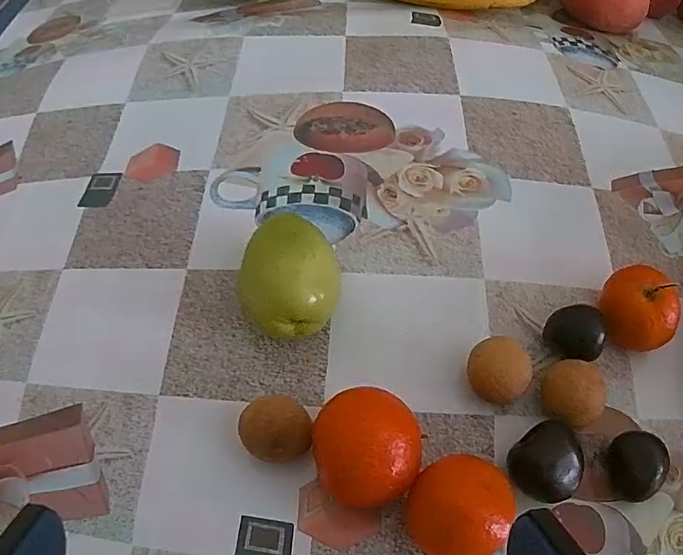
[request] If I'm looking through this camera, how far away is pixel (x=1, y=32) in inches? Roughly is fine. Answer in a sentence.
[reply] The camera is 16 inches from pixel (x=1, y=32).
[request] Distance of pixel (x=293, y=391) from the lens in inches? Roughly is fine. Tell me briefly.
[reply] Roughly 8 inches from the viewpoint.
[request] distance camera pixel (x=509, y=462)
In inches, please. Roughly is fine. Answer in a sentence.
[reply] I'd estimate 7 inches.
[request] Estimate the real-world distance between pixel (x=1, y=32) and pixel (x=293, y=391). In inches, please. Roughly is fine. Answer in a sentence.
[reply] They're about 18 inches apart.
